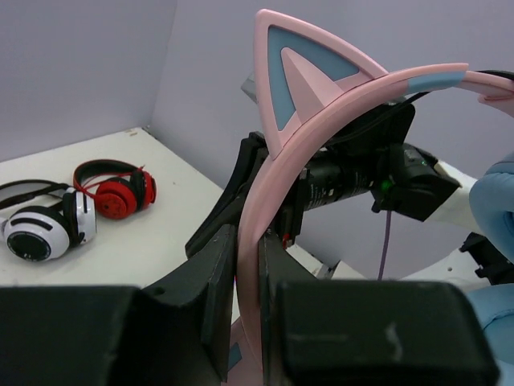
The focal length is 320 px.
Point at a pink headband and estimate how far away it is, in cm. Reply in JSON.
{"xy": [316, 84], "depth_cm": 10.9}
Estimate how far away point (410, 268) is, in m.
0.795
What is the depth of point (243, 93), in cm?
83.1
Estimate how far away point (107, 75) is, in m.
0.774
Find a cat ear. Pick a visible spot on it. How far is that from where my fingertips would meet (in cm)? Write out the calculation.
Where the fingertips would meet: pixel (246, 231), depth ≈ 14.9 cm
Cat ear: pixel (306, 66), depth ≈ 10.8 cm
Forward = object depth − fingertip depth = 10.8 − 14.9 = -4.1 cm
Right of the fingertips ≈ 2.2 cm
Down from the fingertips ≈ -6.2 cm
Total distance = √(forward² + right² + down²) = √((-4.1)² + 2.2² + (-6.2)²) = 7.8 cm
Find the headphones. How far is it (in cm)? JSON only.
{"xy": [118, 197], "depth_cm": 63.4}
